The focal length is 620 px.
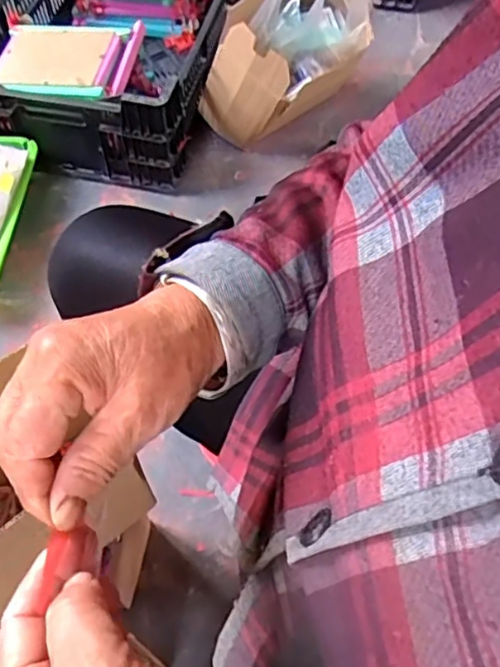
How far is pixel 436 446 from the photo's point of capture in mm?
204

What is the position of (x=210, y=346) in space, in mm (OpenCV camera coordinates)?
(-18, 6, 276)

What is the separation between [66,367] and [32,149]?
898 millimetres

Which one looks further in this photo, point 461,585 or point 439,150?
point 439,150

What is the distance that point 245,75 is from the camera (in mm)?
965

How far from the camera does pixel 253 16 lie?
890 millimetres

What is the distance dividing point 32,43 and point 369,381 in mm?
984

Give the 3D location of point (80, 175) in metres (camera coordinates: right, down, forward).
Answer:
(-0.300, -0.280, 1.066)

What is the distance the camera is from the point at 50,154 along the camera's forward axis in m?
1.062

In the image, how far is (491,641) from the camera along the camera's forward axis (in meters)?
0.173

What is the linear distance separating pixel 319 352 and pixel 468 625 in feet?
0.406

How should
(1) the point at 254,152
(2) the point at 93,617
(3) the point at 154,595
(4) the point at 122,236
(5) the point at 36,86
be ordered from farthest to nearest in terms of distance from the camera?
1. (1) the point at 254,152
2. (5) the point at 36,86
3. (3) the point at 154,595
4. (4) the point at 122,236
5. (2) the point at 93,617

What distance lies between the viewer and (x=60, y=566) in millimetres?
250

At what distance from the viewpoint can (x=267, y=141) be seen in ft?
3.698

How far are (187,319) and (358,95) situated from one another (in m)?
1.050

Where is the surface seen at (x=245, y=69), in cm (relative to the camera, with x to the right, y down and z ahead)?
(-0.9, -40.8, 95.5)

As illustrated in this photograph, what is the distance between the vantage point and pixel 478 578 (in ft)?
0.588

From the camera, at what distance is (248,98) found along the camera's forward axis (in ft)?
3.297

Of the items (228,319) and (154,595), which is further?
(154,595)

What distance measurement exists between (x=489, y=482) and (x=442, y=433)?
0.028 metres

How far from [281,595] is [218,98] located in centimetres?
92.6

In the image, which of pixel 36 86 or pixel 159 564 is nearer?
pixel 159 564

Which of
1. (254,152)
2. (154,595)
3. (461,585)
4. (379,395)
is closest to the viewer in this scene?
(461,585)
